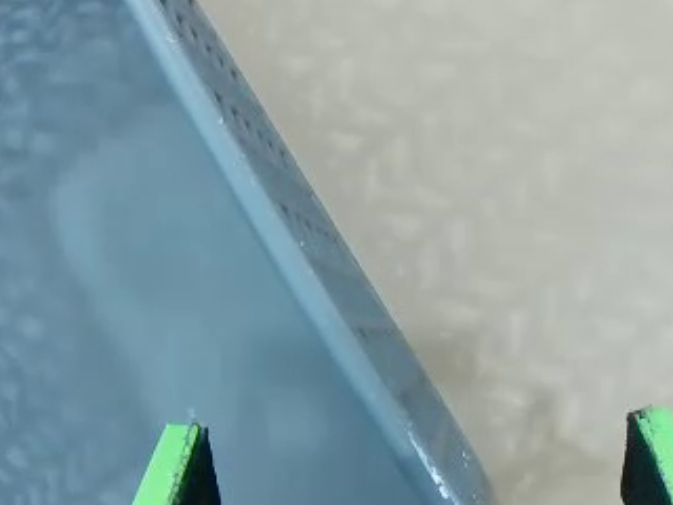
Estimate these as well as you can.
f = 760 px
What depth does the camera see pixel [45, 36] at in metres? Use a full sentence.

Measured from the camera, pixel [45, 36] is 0.287 m away.

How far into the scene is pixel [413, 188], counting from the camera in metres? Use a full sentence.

The depth at pixel [413, 188] is 0.255 m.

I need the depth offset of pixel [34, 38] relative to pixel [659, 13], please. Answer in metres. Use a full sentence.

The depth of pixel [34, 38] exceeds that of pixel [659, 13] by 0.047 m.

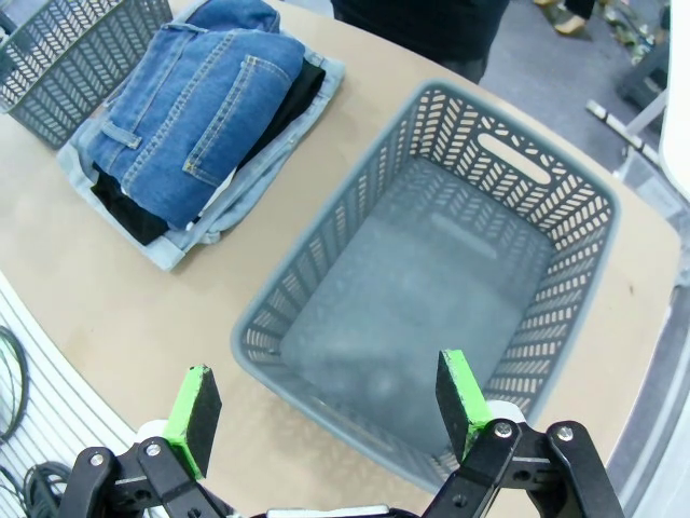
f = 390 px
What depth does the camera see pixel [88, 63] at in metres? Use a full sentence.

Measured from the camera, pixel [88, 63] is 0.410 m away.

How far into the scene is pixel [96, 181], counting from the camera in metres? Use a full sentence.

The depth at pixel [96, 181] is 0.415 m.

